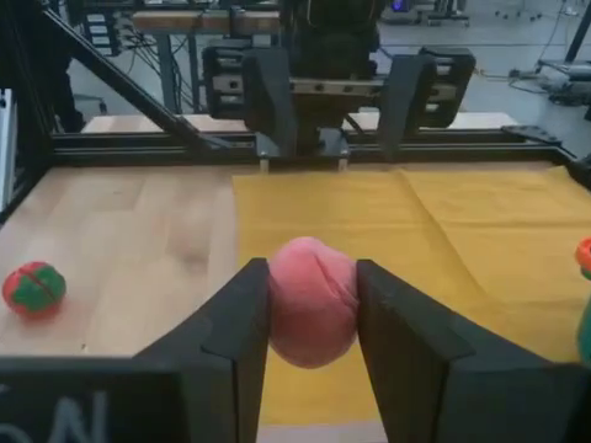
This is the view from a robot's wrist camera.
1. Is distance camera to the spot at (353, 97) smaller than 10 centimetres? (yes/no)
no
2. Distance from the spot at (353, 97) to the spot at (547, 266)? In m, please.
roughly 0.261 metres
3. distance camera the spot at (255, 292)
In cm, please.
roughly 8.5 centimetres
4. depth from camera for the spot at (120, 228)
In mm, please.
roughly 419 millimetres
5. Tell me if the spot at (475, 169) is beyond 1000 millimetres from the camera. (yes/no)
no
